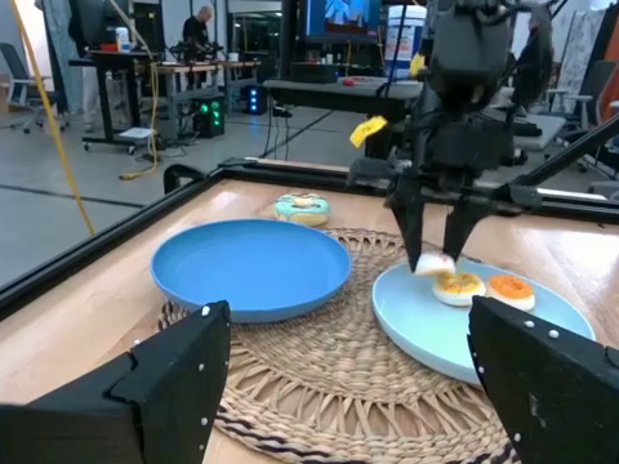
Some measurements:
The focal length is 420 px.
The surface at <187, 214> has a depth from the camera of 2.0 feet.
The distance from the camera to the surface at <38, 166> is 12.0 feet.
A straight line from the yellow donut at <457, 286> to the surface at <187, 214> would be 1.3 feet long.
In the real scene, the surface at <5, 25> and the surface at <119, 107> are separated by 7.2 feet, point to point.
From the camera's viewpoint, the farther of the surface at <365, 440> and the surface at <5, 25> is the surface at <5, 25>.
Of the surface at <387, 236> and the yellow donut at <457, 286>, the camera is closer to the yellow donut at <457, 286>.
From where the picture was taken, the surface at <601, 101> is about 10.1 feet away.
